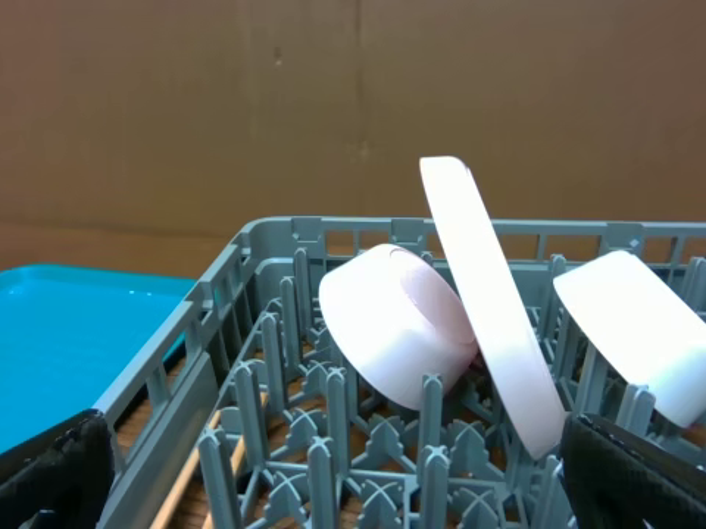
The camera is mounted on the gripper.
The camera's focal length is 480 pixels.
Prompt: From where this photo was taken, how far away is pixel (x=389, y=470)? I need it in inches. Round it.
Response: 12 in

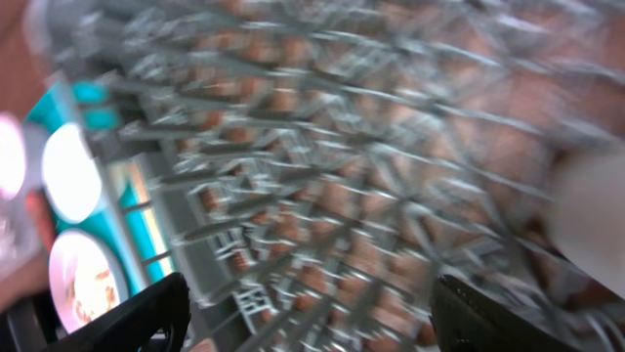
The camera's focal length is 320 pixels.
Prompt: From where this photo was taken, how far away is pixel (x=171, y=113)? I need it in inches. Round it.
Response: 14 in

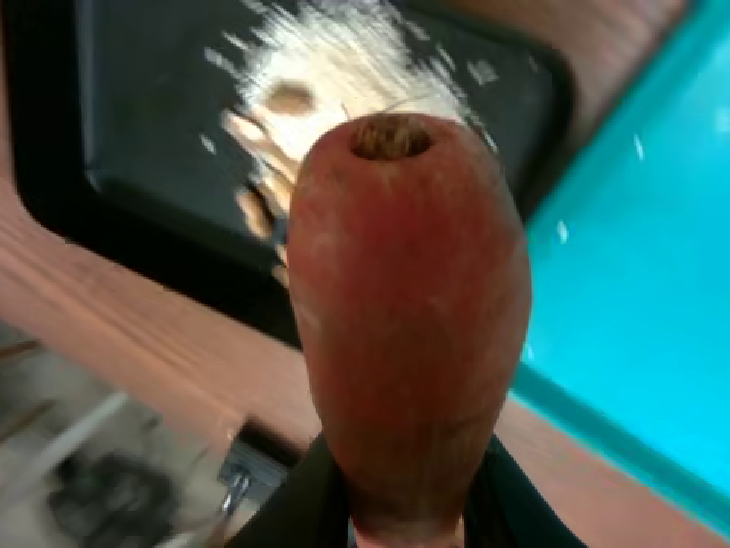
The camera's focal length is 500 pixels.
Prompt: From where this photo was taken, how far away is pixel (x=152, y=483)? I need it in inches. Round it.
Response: 65 in

